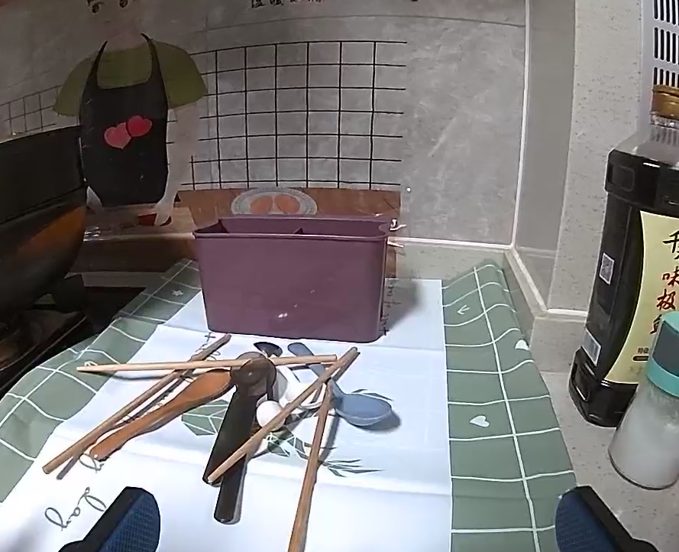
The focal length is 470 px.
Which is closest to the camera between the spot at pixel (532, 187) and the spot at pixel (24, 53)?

The spot at pixel (532, 187).

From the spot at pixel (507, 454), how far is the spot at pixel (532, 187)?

12.4 inches.

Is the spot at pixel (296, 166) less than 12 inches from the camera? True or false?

False.

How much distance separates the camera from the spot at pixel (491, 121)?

20.9 inches.

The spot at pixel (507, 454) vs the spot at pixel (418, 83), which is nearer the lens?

The spot at pixel (507, 454).

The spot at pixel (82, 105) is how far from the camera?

23.9 inches.

